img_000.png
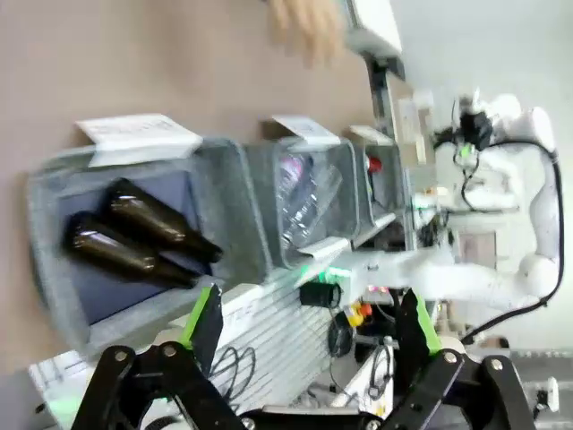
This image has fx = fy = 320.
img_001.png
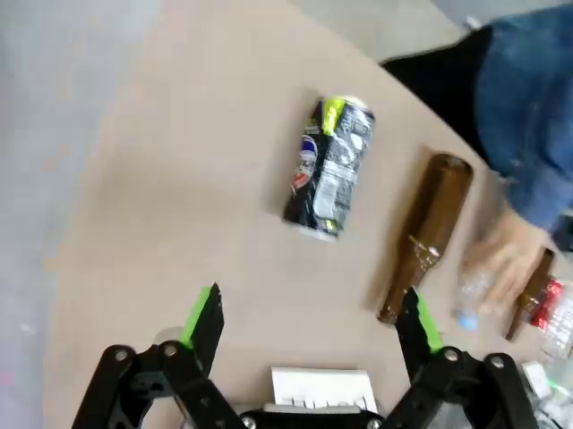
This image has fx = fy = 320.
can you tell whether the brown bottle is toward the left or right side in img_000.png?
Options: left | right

left

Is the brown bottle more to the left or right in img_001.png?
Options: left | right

right

